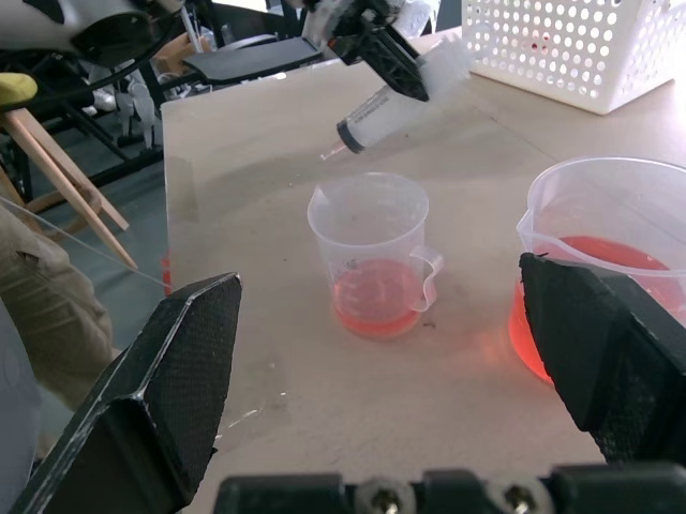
camera-nearest of the spot at (644, 169) and the spot at (552, 272) ... spot at (552, 272)
the spot at (264, 138) depth (from camera) (cm) ... 52.1
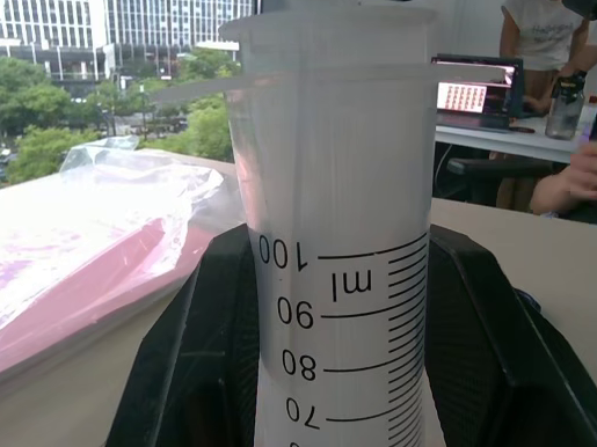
camera-nearest of the spot at (328, 346) and the spot at (64, 185) ... spot at (328, 346)
the spot at (365, 49) depth (from camera) (cm) ... 6.8
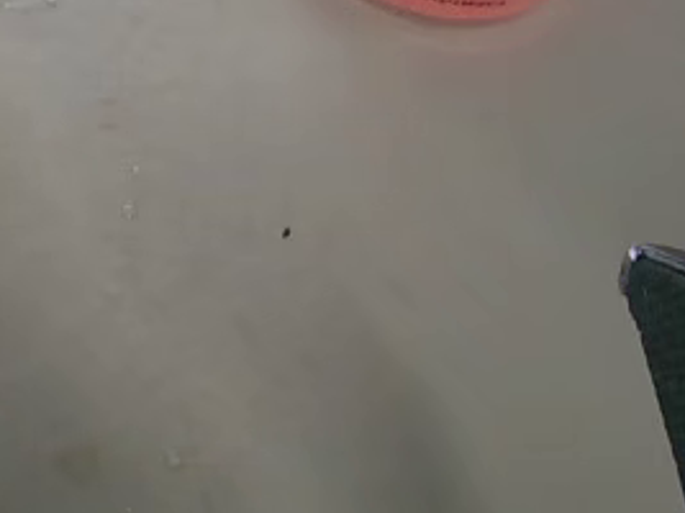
camera-nearest of the spot at (275, 91) and the spot at (404, 398) ... spot at (404, 398)
the spot at (137, 14) depth (from camera) (cm) ... 19.3
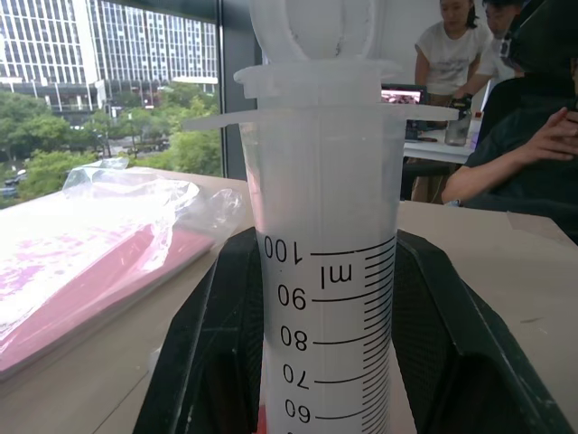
camera-nearest of the spot at (18, 287) and the spot at (268, 93) ... spot at (268, 93)
the spot at (352, 254) depth (from camera) (cm) ... 7.3
